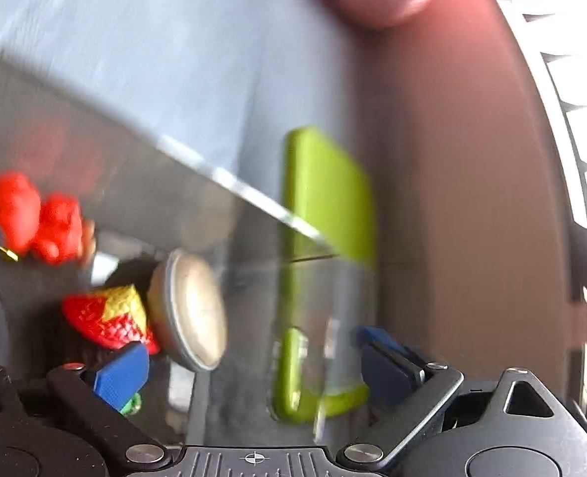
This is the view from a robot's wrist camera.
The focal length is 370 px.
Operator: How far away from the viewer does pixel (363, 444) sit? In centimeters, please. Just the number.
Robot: 6.6
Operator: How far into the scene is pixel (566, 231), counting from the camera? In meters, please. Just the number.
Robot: 0.540
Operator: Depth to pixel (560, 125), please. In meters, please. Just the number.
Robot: 0.580
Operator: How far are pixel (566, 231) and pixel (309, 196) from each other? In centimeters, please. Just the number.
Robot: 47.1
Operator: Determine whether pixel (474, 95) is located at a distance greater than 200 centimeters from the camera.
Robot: No
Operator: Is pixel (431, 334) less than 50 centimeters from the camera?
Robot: No
